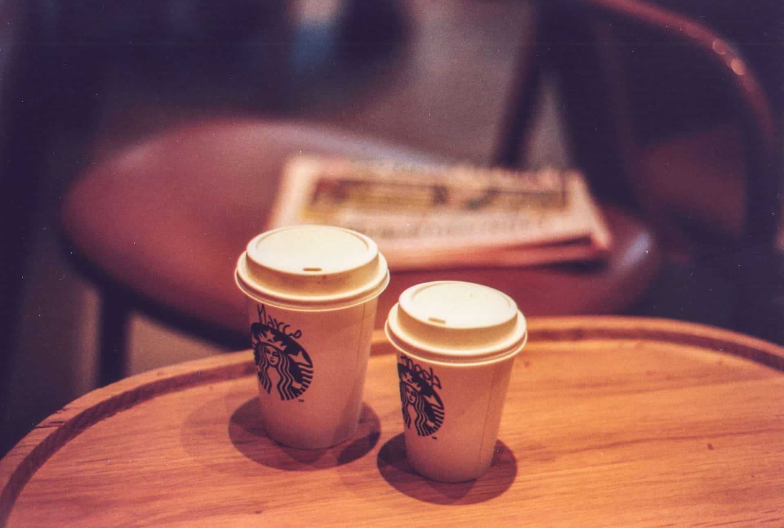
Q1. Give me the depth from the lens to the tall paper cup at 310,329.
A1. ~623 mm

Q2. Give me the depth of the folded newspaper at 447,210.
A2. ~1047 mm

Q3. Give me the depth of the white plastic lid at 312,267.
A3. ~617 mm

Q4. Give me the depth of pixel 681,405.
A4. ~740 mm

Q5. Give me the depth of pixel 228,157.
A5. ~1110 mm

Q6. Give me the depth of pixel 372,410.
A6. ~721 mm

